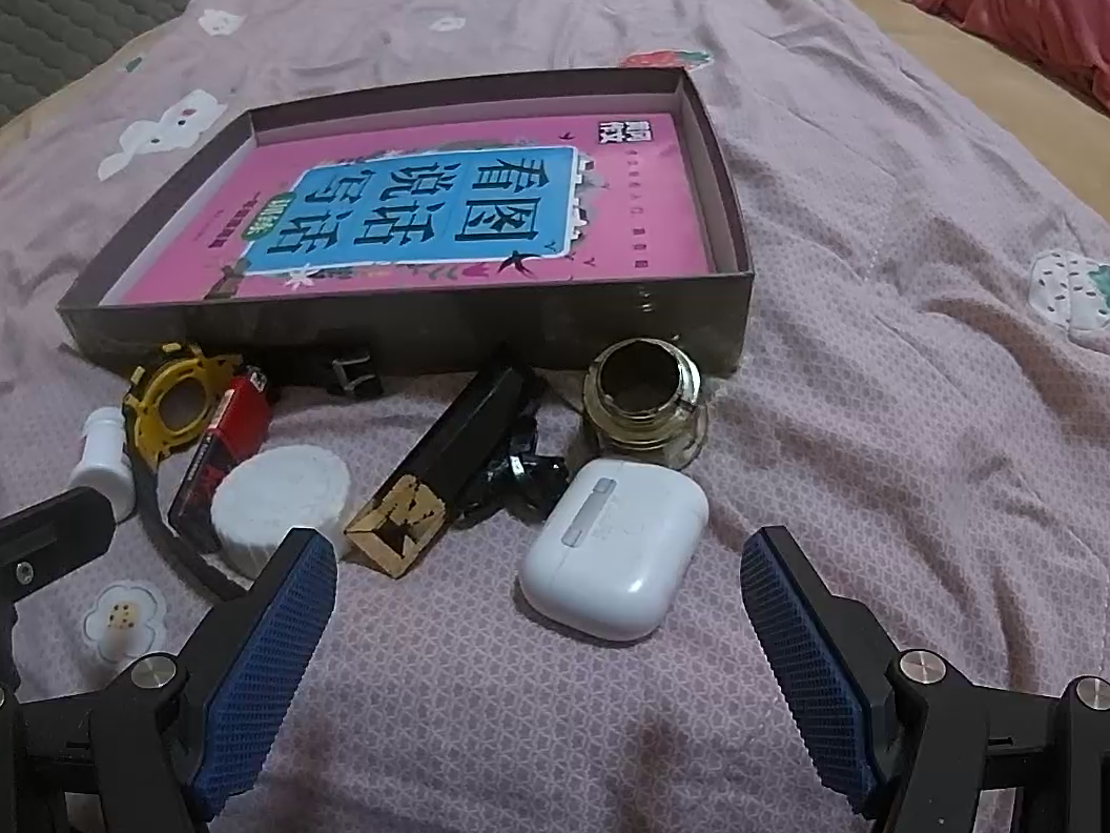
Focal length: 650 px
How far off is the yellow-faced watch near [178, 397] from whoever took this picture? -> roughly 23.1 centimeters
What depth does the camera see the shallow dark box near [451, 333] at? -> roughly 22.8 centimeters
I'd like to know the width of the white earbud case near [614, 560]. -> roughly 4.2 centimeters
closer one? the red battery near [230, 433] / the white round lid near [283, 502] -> the white round lid
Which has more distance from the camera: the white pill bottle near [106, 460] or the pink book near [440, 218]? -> the pink book
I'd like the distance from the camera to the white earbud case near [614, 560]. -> roughly 17.0 centimeters
